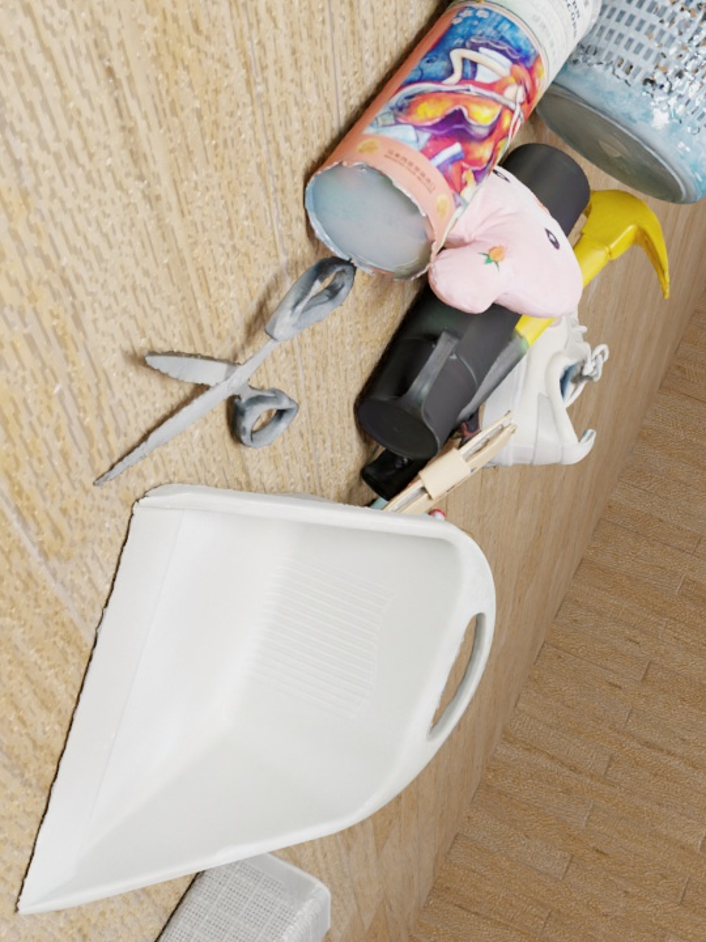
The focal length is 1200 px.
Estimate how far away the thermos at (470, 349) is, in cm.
80.2
